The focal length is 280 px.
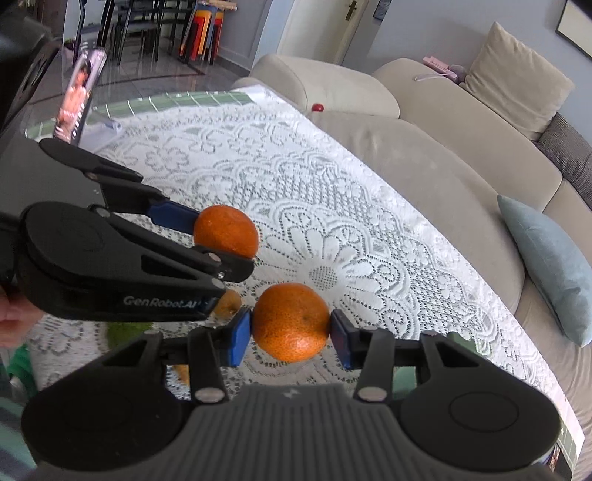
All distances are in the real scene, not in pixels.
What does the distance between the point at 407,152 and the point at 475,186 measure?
243 millimetres

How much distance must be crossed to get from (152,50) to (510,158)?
3317 millimetres

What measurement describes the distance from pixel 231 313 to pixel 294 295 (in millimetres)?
104

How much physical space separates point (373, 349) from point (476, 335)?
33.4 centimetres

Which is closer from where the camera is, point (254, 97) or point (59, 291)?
point (59, 291)

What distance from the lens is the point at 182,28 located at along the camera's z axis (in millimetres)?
2298

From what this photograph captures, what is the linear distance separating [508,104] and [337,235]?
112.3 centimetres

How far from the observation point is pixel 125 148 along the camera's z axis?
344 mm

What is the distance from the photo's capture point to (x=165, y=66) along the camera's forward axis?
1985 mm

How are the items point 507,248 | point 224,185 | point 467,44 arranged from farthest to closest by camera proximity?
point 467,44 → point 507,248 → point 224,185

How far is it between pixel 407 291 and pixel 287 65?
2.546 feet

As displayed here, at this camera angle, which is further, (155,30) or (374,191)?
(155,30)

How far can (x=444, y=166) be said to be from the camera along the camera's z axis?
67.9 centimetres

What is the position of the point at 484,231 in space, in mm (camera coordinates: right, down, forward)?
(435, -39, 516)

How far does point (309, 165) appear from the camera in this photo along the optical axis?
45.3 centimetres

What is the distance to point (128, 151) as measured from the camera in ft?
1.124

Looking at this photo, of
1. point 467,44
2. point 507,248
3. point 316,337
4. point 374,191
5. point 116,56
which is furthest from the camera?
point 116,56

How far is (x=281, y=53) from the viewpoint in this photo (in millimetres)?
2029

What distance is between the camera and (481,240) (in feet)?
1.621

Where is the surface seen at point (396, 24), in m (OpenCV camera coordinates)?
(0.576, -1.236, 1.066)

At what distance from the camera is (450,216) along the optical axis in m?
0.506

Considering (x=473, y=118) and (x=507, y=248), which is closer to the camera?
(x=507, y=248)

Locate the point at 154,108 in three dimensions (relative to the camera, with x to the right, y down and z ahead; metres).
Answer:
(-0.273, -0.281, 0.452)
